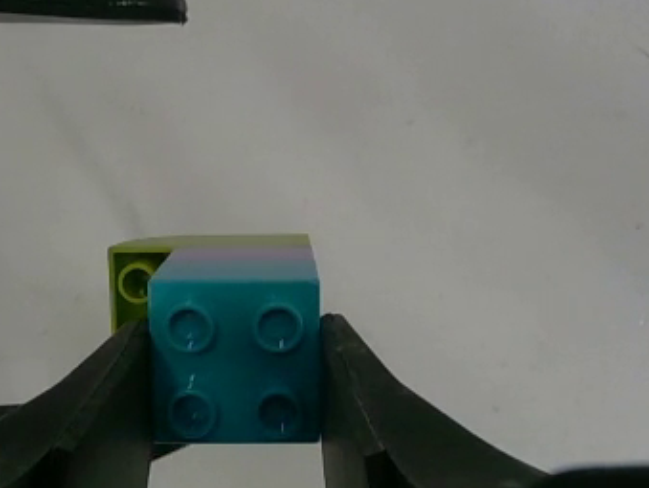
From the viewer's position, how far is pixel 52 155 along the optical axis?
48.3cm

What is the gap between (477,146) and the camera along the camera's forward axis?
379mm

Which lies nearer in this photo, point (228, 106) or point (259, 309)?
point (259, 309)

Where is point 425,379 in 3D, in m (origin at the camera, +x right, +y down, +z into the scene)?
(0.048, 0.064, 0.365)

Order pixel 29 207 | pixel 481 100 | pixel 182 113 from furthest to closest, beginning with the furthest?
pixel 29 207 → pixel 182 113 → pixel 481 100

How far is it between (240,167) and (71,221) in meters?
0.12

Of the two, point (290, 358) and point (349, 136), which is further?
point (349, 136)

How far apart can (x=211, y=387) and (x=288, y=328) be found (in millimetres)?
18

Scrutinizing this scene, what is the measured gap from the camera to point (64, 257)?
462 millimetres

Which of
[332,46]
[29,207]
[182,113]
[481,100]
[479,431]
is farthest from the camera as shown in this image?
[29,207]

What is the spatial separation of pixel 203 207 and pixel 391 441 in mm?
357

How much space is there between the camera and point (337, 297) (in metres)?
0.39

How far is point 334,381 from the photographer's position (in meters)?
0.11

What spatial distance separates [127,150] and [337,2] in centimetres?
15.5

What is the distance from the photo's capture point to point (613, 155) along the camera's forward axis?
355 millimetres

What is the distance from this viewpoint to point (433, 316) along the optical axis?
0.37 metres

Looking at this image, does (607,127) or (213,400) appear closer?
(213,400)

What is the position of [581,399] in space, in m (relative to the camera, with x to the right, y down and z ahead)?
(0.111, 0.068, 0.339)

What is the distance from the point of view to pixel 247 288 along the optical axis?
13.6cm

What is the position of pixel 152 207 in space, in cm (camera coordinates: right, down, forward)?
(-10.3, -2.2, 44.5)

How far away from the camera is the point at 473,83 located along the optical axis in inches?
15.25

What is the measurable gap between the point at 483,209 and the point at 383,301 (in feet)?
0.22

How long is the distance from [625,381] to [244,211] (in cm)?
20.9
